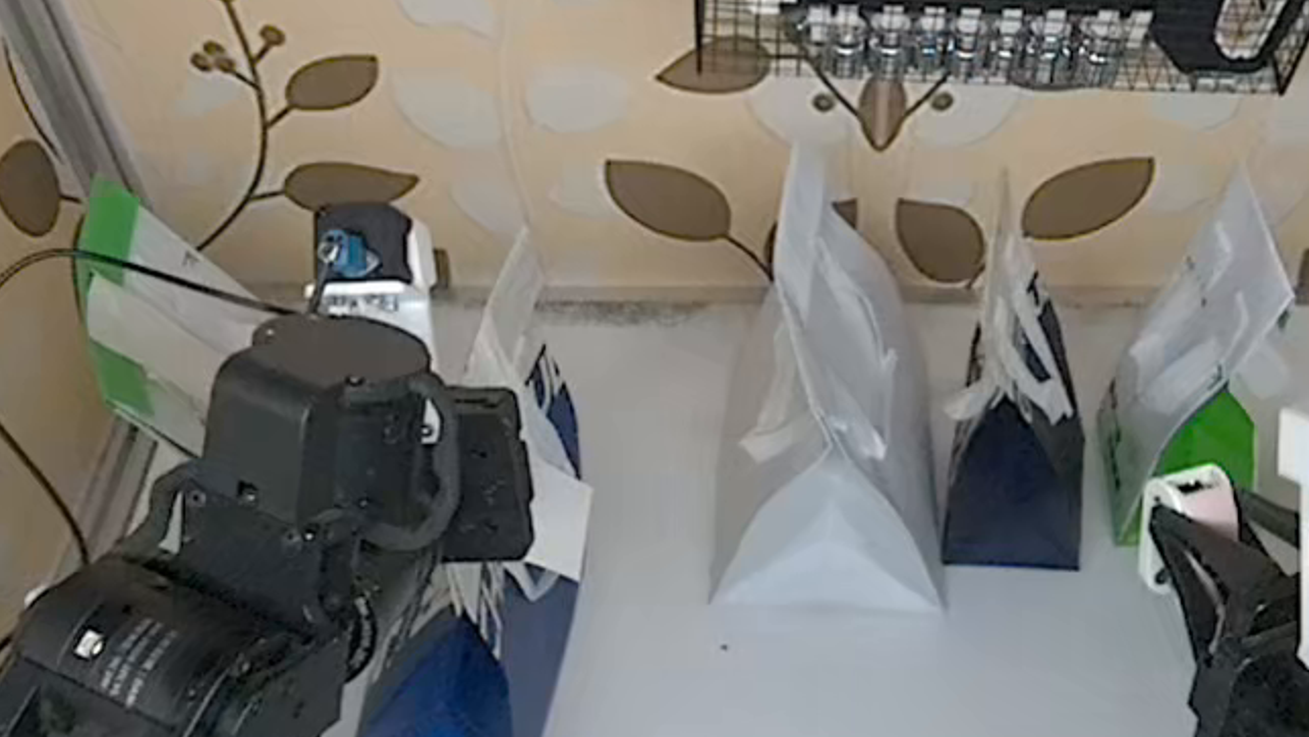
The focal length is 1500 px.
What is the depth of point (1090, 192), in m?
1.182
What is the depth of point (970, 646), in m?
1.017
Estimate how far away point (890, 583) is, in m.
1.037
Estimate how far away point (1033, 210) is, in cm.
120.6
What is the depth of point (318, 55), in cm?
109.1
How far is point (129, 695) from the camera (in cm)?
43.1
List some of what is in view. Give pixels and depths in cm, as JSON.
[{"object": "dark navy small bag", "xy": [1033, 347], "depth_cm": 97.9}]
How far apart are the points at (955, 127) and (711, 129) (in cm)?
18.5
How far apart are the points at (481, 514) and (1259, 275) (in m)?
0.521
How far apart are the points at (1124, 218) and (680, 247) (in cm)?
35.9
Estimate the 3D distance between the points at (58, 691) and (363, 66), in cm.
75.6
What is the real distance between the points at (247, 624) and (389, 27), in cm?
72.5
